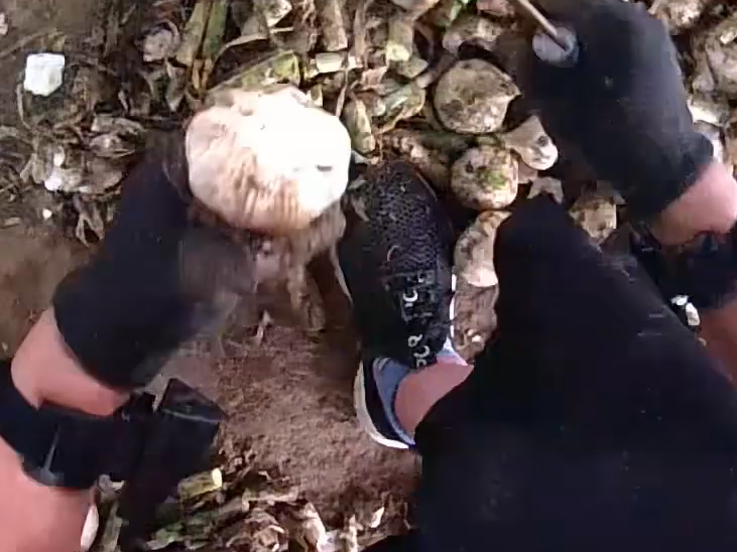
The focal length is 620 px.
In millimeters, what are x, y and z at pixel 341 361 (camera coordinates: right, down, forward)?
(-22, 72, 520)

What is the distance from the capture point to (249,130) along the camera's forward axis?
197mm

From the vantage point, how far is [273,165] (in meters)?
0.196

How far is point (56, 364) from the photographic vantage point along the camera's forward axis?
22.5 cm

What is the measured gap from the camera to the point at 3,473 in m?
0.216

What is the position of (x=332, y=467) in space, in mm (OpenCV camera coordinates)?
(-31, 176, 551)

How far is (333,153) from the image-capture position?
0.688 ft

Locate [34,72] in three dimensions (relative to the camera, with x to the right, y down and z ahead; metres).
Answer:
(-0.256, -0.160, 0.414)

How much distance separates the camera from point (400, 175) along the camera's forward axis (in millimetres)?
451

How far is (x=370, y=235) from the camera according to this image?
0.439m

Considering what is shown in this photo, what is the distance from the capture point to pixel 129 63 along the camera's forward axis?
419 millimetres

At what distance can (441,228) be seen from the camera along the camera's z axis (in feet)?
1.545
